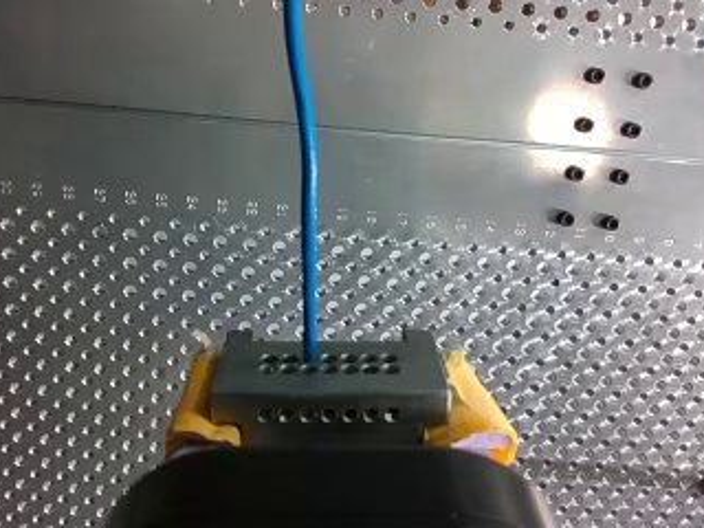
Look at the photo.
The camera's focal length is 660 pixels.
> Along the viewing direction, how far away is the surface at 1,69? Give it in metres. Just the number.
0.404
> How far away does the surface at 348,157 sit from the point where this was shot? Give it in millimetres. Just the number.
430
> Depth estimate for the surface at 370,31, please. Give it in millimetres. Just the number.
410
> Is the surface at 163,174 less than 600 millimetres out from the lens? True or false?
true
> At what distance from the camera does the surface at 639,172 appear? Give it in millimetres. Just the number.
444
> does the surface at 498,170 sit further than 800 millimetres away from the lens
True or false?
false
